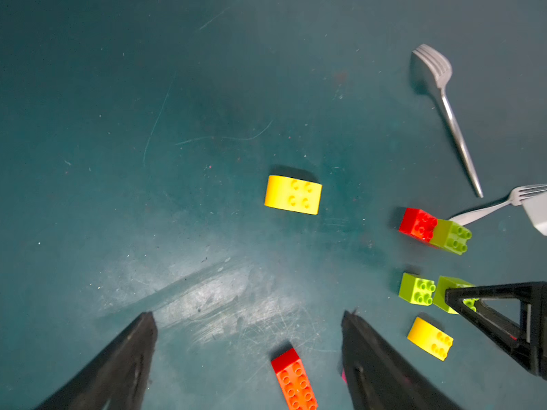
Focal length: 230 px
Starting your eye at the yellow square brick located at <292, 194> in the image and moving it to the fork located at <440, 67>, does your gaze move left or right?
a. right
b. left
a.
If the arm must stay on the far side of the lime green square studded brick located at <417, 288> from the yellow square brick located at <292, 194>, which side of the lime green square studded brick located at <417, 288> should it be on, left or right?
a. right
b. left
a.
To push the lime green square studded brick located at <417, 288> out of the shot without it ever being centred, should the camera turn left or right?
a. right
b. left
b.
